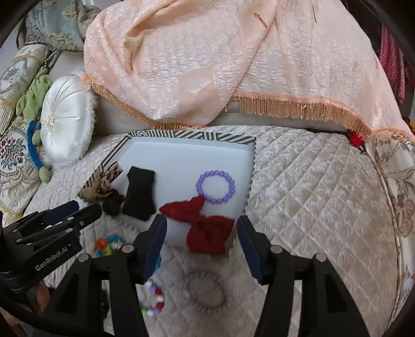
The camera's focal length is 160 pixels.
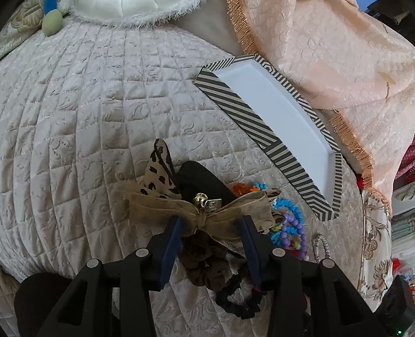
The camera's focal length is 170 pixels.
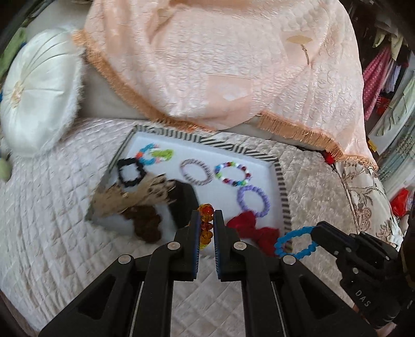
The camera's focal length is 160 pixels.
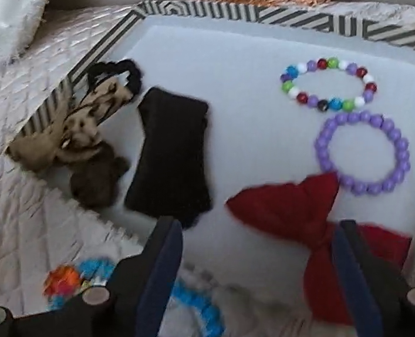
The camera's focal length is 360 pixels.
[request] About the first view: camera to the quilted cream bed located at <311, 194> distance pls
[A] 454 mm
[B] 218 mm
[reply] [B] 218 mm
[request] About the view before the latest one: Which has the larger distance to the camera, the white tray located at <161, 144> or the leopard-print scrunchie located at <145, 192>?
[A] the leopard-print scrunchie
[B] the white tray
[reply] [B] the white tray
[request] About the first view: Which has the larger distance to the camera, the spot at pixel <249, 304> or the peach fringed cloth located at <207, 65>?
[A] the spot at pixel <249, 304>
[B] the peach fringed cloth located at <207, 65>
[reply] [B] the peach fringed cloth located at <207, 65>
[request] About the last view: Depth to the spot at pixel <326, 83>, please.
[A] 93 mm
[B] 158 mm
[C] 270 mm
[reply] [C] 270 mm
